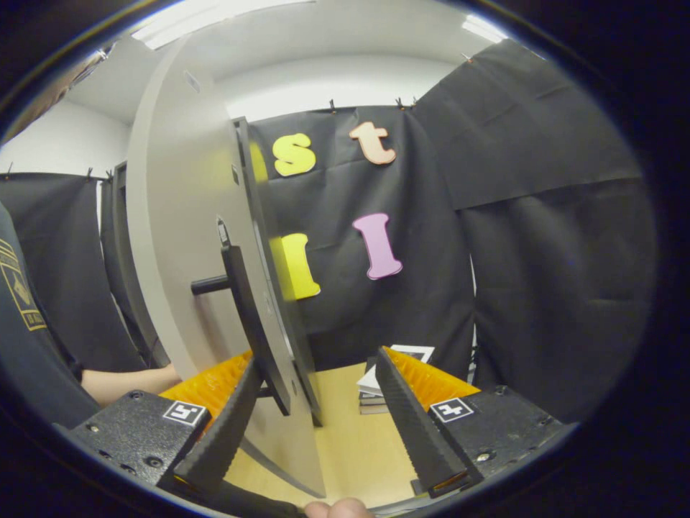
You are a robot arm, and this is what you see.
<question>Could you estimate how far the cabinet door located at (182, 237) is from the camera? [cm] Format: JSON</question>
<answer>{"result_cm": 12.5}</answer>
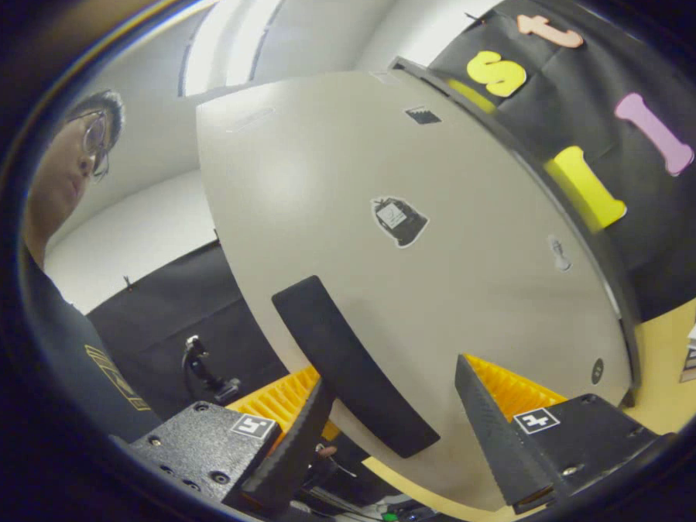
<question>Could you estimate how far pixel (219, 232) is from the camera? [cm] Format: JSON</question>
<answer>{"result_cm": 16.3}</answer>
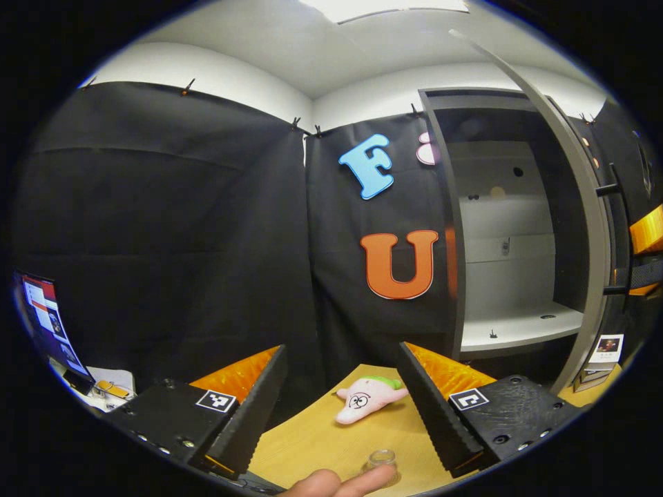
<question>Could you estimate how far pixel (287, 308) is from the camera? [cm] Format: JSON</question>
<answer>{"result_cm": 86.7}</answer>
